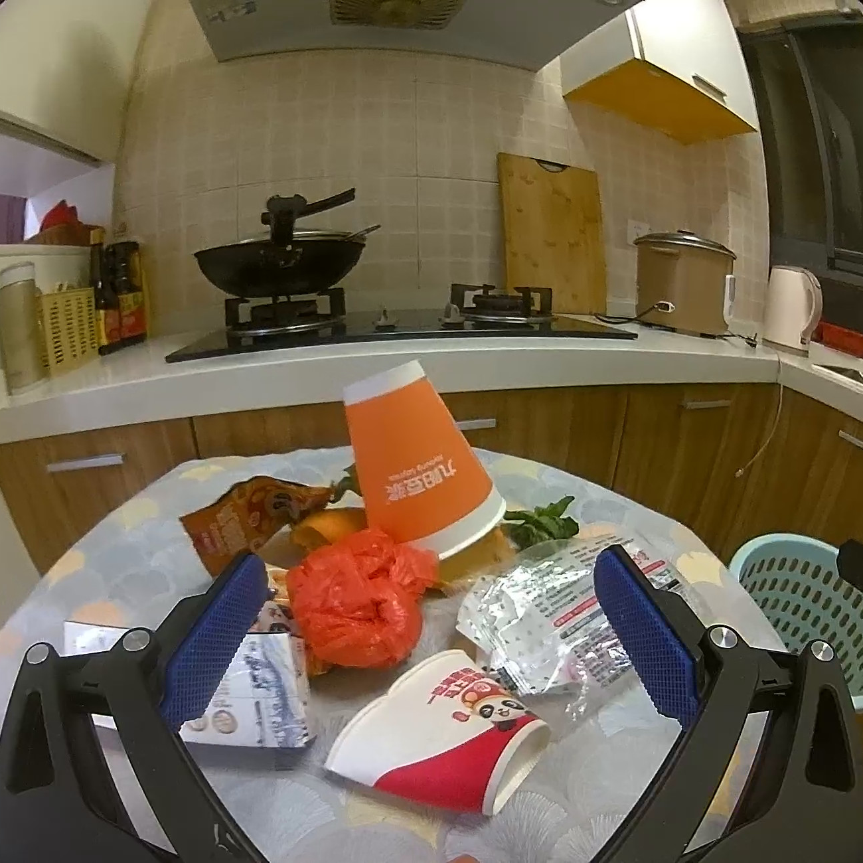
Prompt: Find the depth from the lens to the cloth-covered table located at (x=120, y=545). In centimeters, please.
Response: 26.8

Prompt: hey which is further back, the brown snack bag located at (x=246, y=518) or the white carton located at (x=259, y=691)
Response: brown snack bag

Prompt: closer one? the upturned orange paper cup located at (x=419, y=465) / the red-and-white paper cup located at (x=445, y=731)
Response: red-and-white paper cup

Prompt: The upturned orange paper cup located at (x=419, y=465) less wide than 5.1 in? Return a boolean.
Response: True

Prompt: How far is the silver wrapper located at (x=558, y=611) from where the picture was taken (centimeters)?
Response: 20.7

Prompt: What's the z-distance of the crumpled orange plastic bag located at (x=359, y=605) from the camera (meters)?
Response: 0.189

